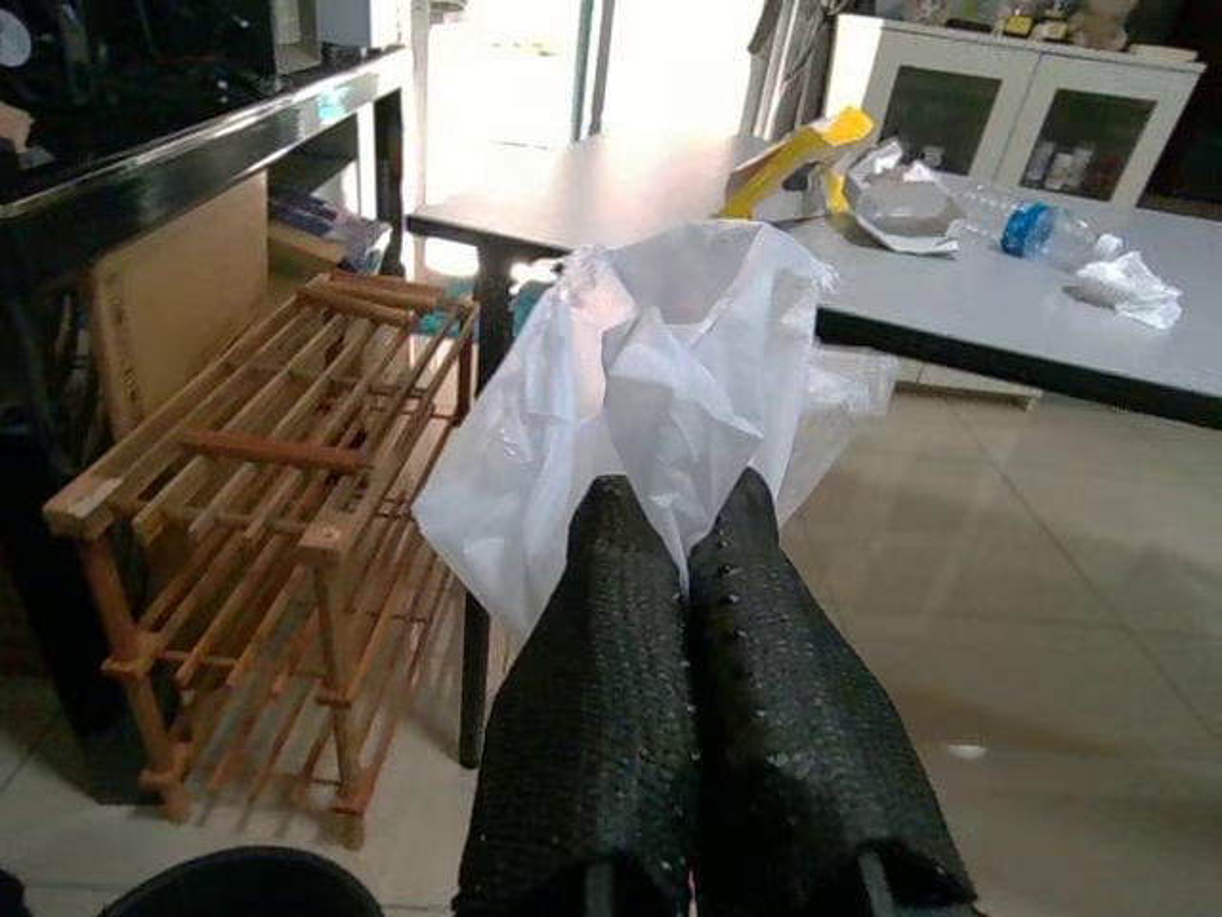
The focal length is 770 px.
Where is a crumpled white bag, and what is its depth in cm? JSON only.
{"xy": [642, 392], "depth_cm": 9.0}
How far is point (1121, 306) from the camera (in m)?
0.560
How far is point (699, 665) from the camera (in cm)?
6.4
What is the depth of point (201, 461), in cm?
68.2
